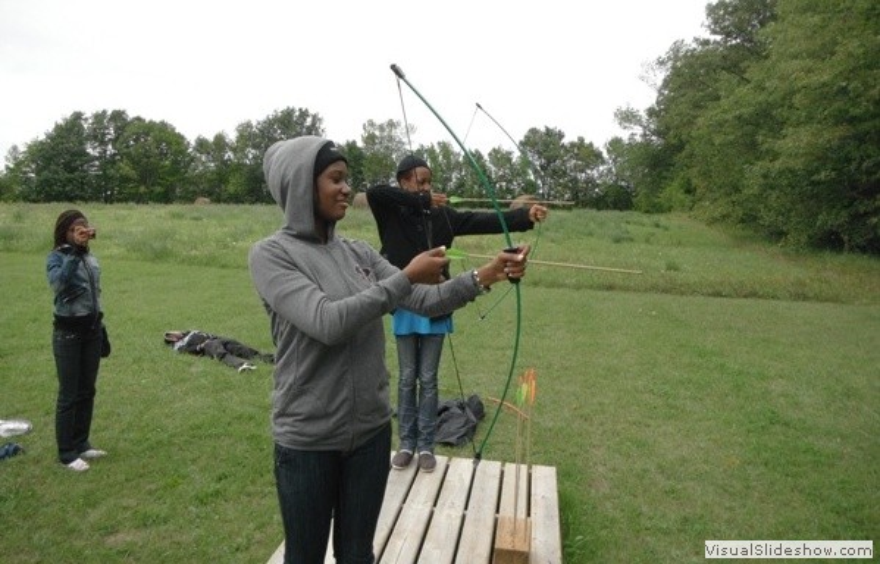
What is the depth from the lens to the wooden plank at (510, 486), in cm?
332.2
